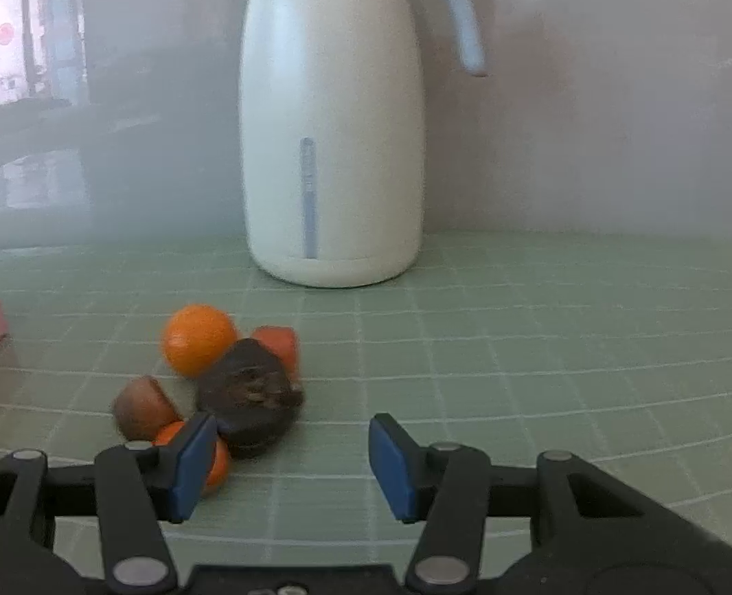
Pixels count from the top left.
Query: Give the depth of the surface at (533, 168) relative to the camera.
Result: Around 17.2 inches.
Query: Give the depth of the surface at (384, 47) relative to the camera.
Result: Around 11.4 inches.
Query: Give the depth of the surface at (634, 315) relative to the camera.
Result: Around 12.6 inches.
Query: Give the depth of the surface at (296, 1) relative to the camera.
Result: Around 10.7 inches.
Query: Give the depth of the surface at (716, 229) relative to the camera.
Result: Around 18.3 inches.
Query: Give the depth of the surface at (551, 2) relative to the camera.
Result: Around 14.7 inches.
